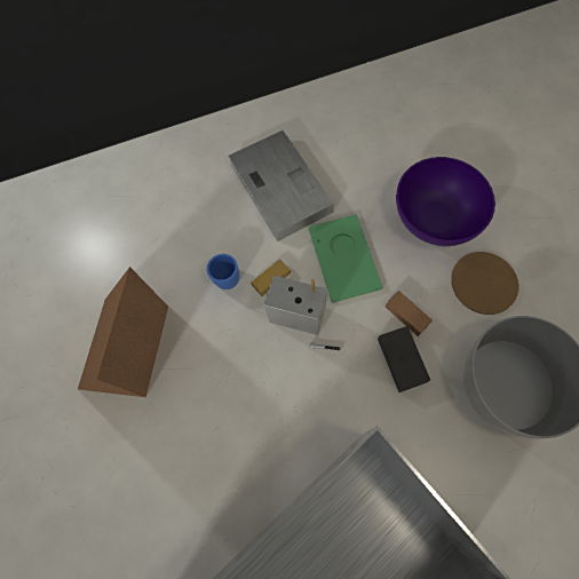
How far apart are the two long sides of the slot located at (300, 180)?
2.4 cm.
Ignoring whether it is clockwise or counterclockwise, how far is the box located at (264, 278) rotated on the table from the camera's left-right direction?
41°.
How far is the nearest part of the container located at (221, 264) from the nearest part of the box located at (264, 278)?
1.8 cm.
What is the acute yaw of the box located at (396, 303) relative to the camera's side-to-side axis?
46°.
